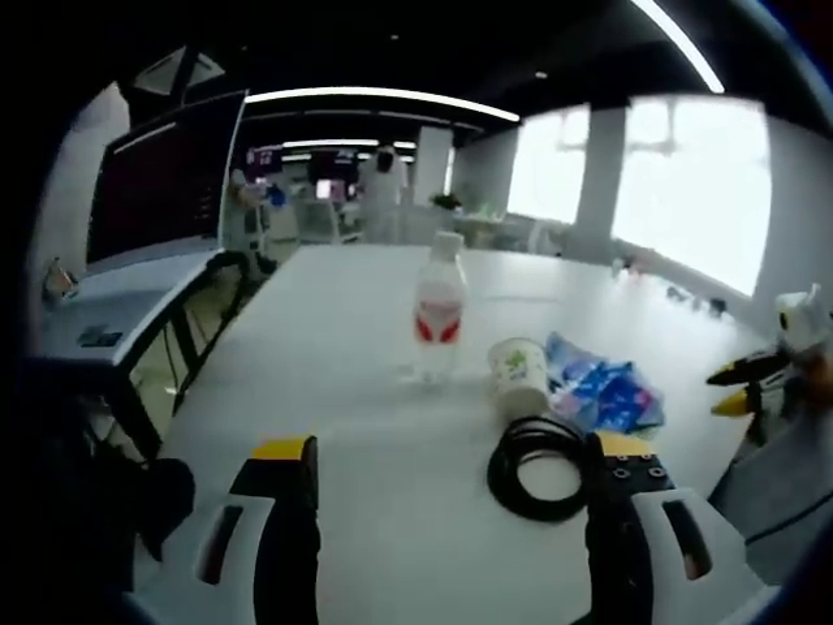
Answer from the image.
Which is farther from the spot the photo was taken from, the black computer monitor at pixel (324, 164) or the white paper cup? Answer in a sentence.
The black computer monitor is further.

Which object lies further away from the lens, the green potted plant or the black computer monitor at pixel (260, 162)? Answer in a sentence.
That's the green potted plant.

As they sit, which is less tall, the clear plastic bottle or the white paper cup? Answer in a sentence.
The white paper cup is less tall.

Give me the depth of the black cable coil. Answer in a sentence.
It's about 248 millimeters away.

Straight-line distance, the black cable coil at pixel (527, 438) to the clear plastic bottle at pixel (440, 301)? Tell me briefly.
About 164 millimeters, straight-line.

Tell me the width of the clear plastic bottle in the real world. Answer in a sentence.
It's about 50 millimeters across.

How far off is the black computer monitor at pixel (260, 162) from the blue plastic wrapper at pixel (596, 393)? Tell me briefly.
Somewhere around 3684 millimeters.

